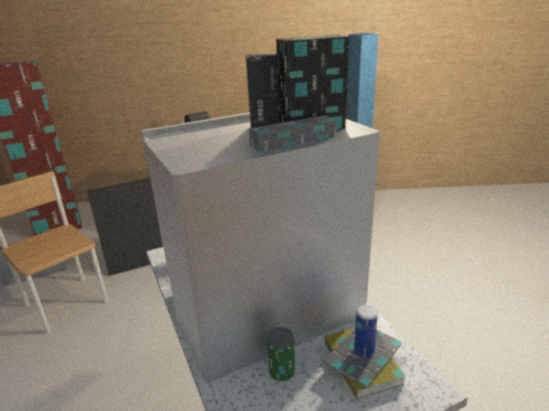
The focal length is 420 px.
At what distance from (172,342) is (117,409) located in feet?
1.567

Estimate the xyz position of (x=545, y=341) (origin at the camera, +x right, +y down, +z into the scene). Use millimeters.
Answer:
(1538, 770, 2386)

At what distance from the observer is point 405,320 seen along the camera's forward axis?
257.9cm

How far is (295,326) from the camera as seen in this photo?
1.134m

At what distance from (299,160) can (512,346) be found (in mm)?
2115

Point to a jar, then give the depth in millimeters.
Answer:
(281, 354), 1011 millimeters

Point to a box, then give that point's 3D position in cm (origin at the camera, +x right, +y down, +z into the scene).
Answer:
[292,133], at (3.9, -16.0, 93.2)

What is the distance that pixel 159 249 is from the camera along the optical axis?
164.4 cm

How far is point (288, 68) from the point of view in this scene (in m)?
0.940

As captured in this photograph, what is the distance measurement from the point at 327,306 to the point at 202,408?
1.272 metres

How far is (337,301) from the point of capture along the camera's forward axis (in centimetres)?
117.6

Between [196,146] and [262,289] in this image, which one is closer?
[196,146]

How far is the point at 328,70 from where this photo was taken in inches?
38.07

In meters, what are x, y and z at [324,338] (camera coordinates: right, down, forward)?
(0.138, 0.368, 1.161)

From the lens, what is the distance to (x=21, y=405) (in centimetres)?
213.9

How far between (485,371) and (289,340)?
1703mm

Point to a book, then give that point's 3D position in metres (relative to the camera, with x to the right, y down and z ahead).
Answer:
(361, 365), at (0.217, 0.398, 1.047)

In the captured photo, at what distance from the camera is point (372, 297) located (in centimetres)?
278.6

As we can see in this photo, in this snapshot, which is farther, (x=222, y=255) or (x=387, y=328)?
(x=387, y=328)

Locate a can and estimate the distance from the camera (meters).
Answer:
[365,330], 1.023 meters

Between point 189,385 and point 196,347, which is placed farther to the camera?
point 189,385
